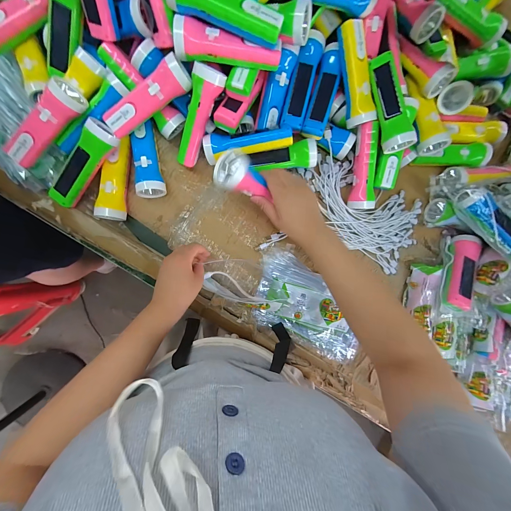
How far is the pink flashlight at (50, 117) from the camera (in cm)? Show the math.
Edge pixels: (75, 87), (9, 157)
Physical size ≈ 16.1 cm
Size in pixels = √((75 − 9)² + (157 − 87)²) = 96 px
Focal length ≈ 240 px
Depth = focal length × physical size / size in pixels = 240 × 16.1 / 96 = 40.3 cm
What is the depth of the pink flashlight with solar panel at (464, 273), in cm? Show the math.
Edge pixels: (466, 234), (453, 309)
Physical size ≈ 15.6 cm
Size in pixels = √((466 − 453)² + (309 − 234)²) = 76 px
Depth = focal length × physical size / size in pixels = 240 × 15.6 / 76 = 49.3 cm
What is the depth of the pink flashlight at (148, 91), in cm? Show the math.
Edge pixels: (111, 129), (184, 67)
Physical size ≈ 16.1 cm
Size in pixels = √((184 − 111)² + (129 − 67)²) = 96 px
Depth = focal length × physical size / size in pixels = 240 × 16.1 / 96 = 40.3 cm
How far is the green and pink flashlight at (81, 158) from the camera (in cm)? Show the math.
Edge pixels: (105, 125), (63, 206)
Physical size ≈ 16.0 cm
Size in pixels = √((105 − 63)² + (206 − 125)²) = 91 px
Depth = focal length × physical size / size in pixels = 240 × 16.0 / 91 = 42.2 cm
